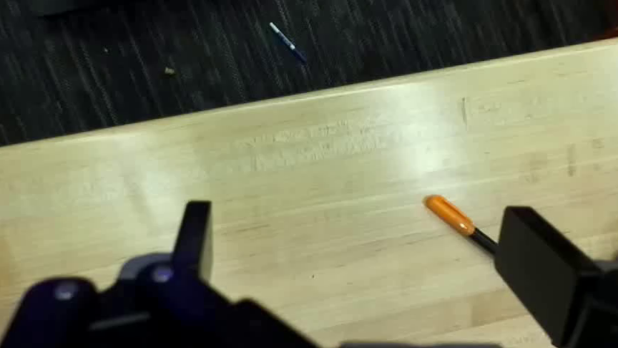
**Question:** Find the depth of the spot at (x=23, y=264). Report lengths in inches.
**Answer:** 14.5

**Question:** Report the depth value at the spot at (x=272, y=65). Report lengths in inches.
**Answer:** 53.9

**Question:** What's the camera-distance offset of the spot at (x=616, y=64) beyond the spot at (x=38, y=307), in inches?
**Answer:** 14.0

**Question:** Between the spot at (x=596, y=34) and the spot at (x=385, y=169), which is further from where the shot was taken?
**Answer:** spot at (x=596, y=34)

